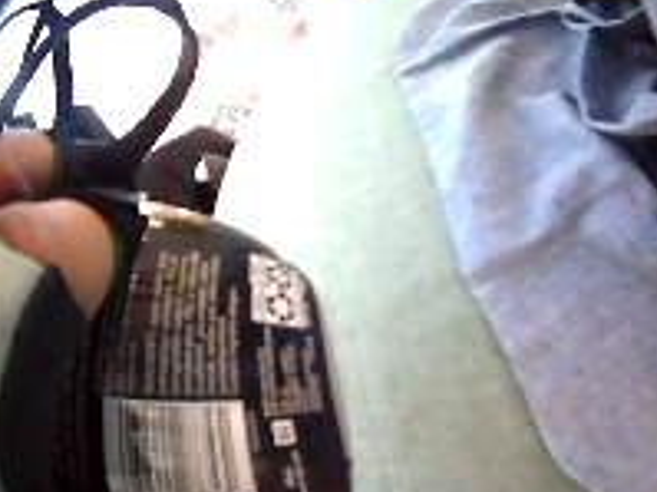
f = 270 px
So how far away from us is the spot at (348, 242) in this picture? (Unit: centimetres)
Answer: The camera is 18.6cm from the spot at (348, 242).
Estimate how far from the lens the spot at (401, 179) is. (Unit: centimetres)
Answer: It's about 17.4cm away.
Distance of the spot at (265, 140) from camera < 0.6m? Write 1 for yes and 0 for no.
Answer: 1
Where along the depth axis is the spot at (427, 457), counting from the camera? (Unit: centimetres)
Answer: I'd say 11.1cm.
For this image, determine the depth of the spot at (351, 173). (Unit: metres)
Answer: I'd estimate 0.203m.
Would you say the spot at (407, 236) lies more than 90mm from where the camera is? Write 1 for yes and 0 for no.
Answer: 1
